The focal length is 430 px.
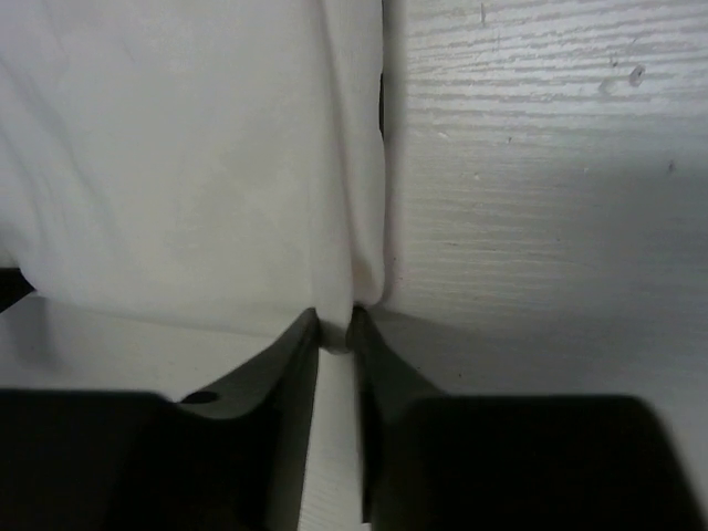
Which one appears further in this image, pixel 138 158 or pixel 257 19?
pixel 138 158

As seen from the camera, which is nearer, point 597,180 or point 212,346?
point 597,180

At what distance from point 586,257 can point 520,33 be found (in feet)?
0.199

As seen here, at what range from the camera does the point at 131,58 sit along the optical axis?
0.554 ft

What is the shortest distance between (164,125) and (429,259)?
0.389ft

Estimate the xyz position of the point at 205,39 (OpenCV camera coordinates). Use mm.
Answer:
(-52, -81, 150)

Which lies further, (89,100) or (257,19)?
(89,100)

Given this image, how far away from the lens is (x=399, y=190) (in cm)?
13.5

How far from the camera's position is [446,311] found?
0.138 meters

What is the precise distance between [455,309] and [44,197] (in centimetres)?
21.6

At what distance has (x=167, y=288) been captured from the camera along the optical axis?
192 millimetres

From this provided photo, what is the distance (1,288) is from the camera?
9.34 inches

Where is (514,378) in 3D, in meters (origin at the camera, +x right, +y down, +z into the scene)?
(0.049, 0.033, 0.132)

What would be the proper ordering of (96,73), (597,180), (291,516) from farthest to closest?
(96,73), (597,180), (291,516)

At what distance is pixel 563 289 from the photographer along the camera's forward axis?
4.71 inches

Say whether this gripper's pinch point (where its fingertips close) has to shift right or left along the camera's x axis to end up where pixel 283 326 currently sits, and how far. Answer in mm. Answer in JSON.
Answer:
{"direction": "left", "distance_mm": 21}

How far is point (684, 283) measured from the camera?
0.106 metres

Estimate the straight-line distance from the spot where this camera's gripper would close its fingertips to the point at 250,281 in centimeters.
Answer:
4.1

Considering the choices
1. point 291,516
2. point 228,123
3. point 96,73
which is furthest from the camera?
point 96,73

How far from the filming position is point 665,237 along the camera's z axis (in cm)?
10.5

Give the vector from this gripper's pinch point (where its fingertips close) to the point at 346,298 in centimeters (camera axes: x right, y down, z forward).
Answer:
(0.4, -0.8, -0.3)

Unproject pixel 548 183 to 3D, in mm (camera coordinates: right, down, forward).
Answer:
(52, -24, 115)

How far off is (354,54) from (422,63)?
0.020 m

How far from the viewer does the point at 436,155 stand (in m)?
0.127

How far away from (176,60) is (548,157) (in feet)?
0.440

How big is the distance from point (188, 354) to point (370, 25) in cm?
15.9

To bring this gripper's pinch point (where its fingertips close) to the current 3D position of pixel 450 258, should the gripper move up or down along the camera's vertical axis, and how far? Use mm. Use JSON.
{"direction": "up", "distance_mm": 21}
